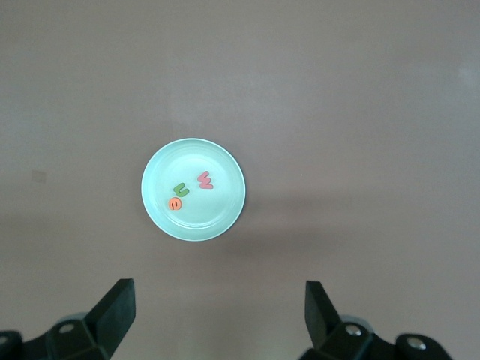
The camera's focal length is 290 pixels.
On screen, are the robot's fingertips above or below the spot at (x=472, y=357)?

Above.

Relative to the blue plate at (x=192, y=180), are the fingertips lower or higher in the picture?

Lower.

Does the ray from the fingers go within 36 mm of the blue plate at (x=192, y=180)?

No.

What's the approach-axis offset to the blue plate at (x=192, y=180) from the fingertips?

411 mm.

